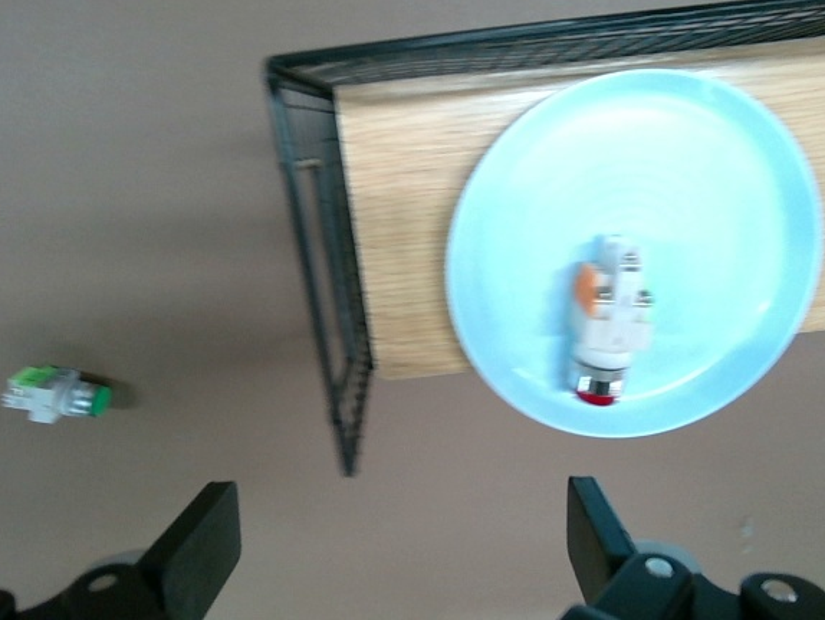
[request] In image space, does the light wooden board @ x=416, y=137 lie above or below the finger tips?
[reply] above
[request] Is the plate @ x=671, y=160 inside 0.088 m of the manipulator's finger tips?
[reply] no
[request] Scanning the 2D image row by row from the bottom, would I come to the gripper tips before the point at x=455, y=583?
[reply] no
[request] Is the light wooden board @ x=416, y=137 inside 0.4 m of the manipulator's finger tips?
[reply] yes
